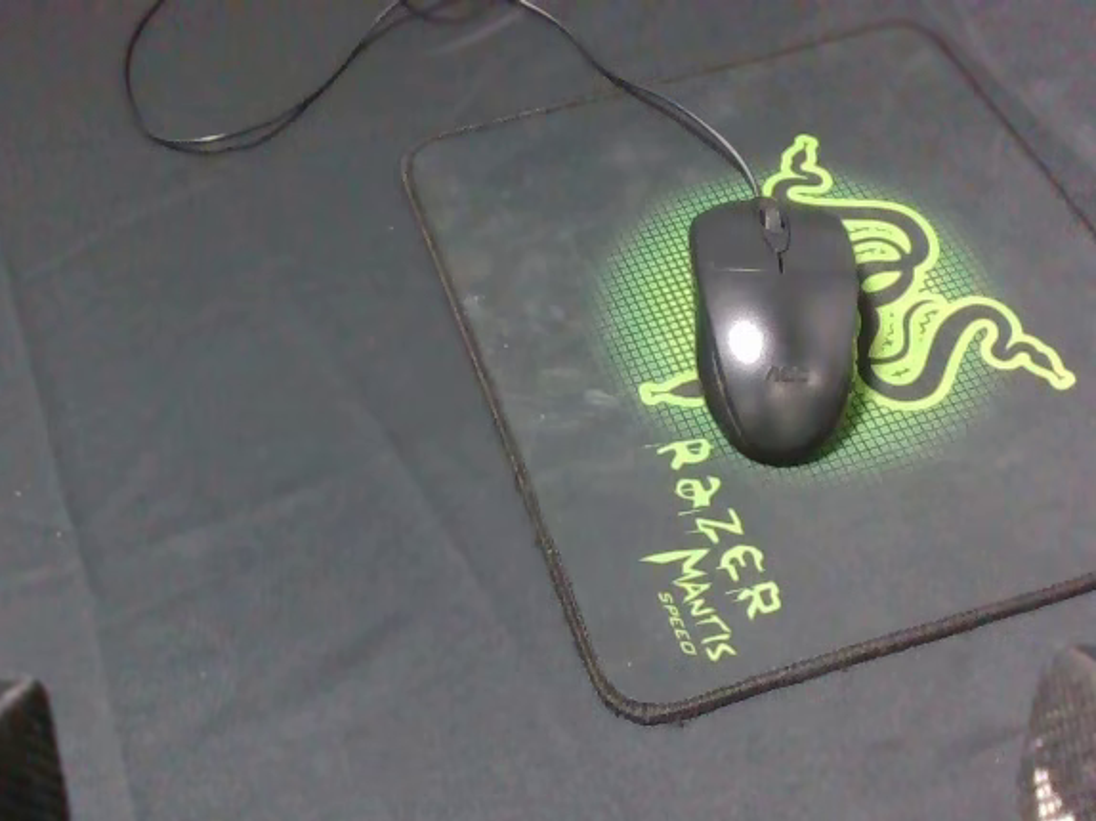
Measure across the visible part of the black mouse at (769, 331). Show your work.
Actual size: about 5.3 cm
Opposite edges: (697, 337), (855, 326)
Size in the image = sqrt((855 - 697)^2 + (337 - 326)^2) = 158 px
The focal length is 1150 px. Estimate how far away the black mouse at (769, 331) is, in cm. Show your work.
Depth = focal length * actual size / size in the image = 1150 * 5.3 / 158 = 38.6 cm
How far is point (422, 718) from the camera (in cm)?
36.4
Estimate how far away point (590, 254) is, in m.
0.458
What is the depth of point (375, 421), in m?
0.424
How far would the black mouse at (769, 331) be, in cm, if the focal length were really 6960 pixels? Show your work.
Depth = focal length * actual size / size in the image = 6960 * 5.3 / 158 = 233.5 cm
